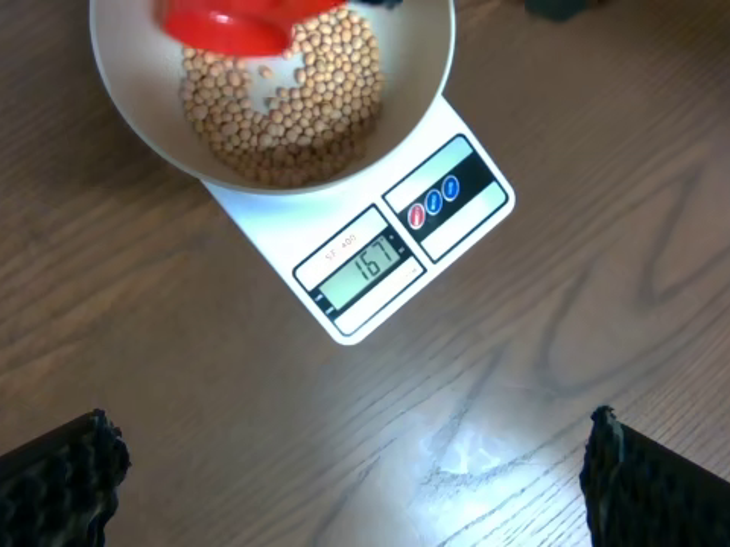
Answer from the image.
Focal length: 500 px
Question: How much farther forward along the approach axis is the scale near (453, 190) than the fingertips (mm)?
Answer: 238 millimetres

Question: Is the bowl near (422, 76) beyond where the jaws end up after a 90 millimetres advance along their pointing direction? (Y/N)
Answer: Y

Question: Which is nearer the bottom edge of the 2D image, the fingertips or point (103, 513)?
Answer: point (103, 513)

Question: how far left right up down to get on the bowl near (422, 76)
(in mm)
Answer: right by 33 millimetres, up by 52 millimetres

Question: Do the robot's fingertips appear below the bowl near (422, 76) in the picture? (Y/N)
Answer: Y

